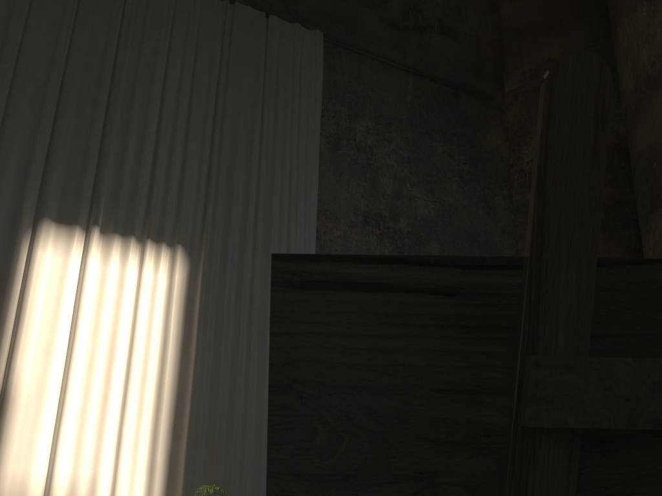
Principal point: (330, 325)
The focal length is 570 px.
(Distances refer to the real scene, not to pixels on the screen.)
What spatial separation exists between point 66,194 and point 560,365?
7.61 m

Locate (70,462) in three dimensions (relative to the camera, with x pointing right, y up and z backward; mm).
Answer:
(-2890, -1530, -6295)

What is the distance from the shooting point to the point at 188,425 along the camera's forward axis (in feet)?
22.3

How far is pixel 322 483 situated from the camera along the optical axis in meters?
0.40

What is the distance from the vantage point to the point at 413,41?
1046cm

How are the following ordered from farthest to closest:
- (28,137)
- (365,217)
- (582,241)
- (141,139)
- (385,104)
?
1. (385,104)
2. (365,217)
3. (141,139)
4. (28,137)
5. (582,241)

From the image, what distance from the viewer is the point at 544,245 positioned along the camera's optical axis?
39 cm

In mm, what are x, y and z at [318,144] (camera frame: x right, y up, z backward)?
(-195, 2783, -8787)

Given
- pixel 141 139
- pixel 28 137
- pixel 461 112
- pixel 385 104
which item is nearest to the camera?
pixel 28 137

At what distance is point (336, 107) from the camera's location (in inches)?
367

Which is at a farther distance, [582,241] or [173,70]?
[173,70]

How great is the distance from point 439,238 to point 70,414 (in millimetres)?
6191

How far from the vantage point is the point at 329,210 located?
8.74 meters

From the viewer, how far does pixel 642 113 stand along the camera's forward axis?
8.29 m

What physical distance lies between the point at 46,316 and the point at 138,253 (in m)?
1.35

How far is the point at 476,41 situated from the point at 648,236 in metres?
5.57

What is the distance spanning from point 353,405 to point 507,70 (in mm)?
12477

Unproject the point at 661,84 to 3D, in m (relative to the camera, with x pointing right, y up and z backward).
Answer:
(4.54, 3.30, -7.80)

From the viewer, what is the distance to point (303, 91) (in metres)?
8.91

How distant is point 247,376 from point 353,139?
14.5 ft

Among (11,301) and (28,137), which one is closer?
(11,301)

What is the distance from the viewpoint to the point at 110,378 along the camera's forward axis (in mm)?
6637

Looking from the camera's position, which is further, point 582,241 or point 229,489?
point 229,489
